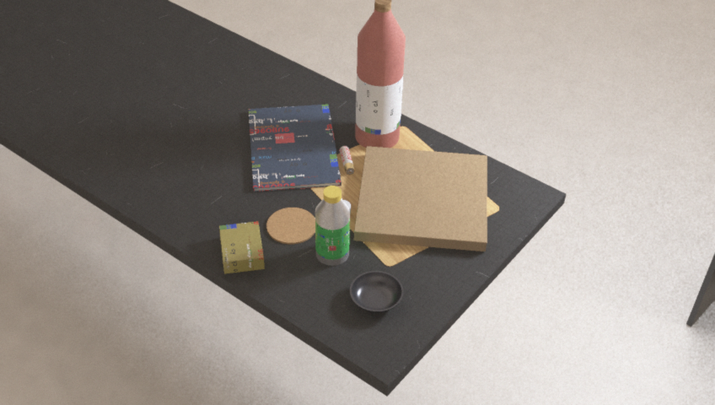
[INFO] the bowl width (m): 0.09
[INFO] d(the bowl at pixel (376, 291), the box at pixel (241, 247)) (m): 0.24
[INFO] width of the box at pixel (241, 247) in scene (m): 0.07
